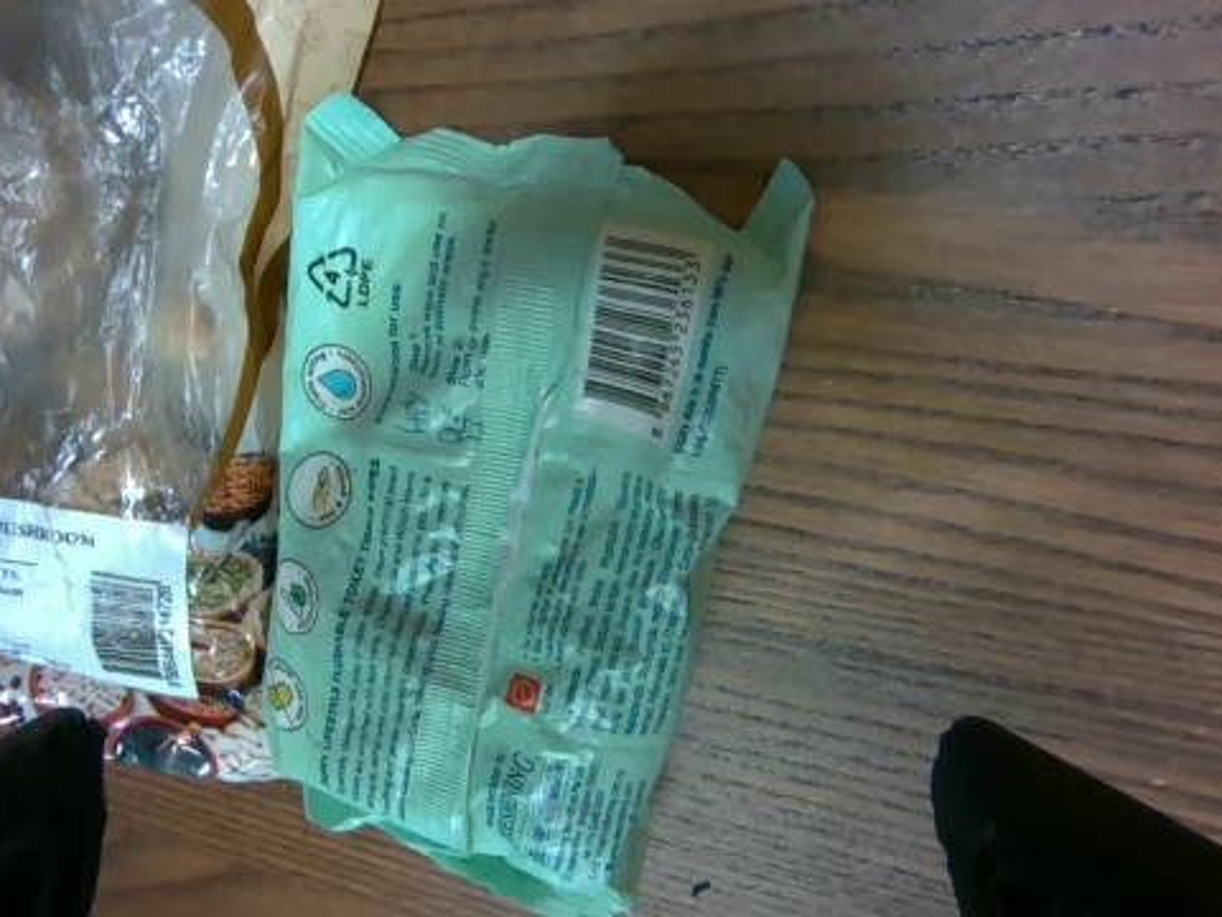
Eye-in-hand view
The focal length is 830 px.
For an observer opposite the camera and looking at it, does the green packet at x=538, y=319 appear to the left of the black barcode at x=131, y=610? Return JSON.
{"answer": "yes"}

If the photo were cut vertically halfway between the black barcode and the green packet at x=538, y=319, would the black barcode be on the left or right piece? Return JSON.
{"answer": "left"}

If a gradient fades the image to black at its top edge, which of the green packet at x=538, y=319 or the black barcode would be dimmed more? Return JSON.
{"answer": "the green packet"}

